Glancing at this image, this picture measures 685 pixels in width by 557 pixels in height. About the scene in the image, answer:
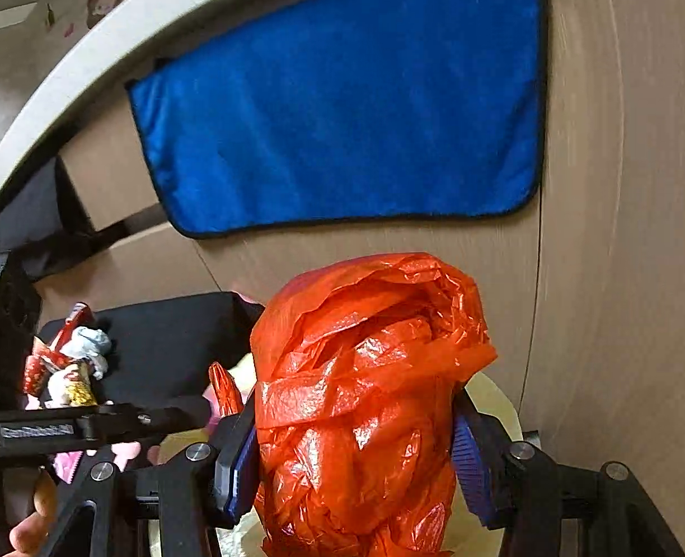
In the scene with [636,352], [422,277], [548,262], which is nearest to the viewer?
[422,277]

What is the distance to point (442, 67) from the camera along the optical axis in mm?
216

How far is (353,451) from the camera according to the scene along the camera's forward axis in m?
0.076

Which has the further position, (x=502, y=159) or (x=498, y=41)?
(x=502, y=159)

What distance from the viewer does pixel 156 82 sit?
25.0 centimetres

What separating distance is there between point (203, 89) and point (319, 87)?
0.105m

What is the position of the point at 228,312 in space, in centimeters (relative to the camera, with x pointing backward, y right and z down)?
(-35.8, -12.4, 3.6)

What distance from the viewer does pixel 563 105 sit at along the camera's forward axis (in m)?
0.213

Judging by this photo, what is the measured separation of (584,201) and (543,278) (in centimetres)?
9.7

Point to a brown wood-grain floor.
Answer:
[669,196]

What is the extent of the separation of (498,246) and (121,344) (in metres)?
0.454

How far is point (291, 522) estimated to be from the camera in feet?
0.237

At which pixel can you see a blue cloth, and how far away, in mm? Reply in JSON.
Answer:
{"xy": [345, 101], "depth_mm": 247}

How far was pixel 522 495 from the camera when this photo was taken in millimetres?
55

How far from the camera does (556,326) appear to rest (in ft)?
1.160

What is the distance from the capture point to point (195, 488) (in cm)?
6.0

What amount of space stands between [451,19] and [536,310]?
1.015 feet

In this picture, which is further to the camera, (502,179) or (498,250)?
(498,250)

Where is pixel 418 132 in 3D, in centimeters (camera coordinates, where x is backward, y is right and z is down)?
(-25.3, 6.0, -11.7)
